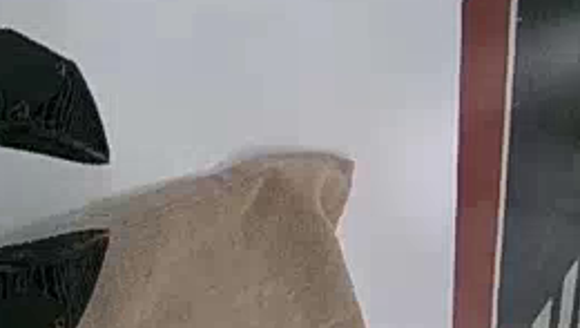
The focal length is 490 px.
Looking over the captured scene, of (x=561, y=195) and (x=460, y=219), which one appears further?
(x=561, y=195)

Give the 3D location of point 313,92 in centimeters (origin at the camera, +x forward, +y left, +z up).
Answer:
(40.4, -1.9, 5.8)

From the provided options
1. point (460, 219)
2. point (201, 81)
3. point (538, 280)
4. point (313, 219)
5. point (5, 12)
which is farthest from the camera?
point (538, 280)

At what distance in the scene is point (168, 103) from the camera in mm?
303

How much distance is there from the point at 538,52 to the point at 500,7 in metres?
0.753

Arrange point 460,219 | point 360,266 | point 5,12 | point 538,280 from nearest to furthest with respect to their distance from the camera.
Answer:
1. point 5,12
2. point 360,266
3. point 460,219
4. point 538,280

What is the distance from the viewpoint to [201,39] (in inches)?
12.44

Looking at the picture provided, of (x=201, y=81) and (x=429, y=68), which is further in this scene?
(x=429, y=68)

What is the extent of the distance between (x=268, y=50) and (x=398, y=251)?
29.5 cm

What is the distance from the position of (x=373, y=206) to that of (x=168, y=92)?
268 mm

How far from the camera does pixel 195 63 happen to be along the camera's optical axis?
0.314 m

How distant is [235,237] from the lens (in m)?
0.350

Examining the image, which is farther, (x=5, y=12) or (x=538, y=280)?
(x=538, y=280)

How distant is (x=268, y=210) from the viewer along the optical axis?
0.369 meters

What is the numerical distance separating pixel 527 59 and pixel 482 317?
5.730ft

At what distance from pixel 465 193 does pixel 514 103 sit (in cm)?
77.5

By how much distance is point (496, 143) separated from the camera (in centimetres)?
300.0

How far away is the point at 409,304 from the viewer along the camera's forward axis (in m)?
0.588

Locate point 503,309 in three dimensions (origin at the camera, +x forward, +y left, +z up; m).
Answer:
(3.610, -1.599, -1.093)

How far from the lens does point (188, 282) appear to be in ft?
1.057

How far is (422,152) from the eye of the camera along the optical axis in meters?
0.557

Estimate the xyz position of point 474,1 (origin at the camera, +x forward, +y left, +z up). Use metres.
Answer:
(2.489, -0.913, 0.808)

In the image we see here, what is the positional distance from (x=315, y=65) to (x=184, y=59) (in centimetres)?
12.9
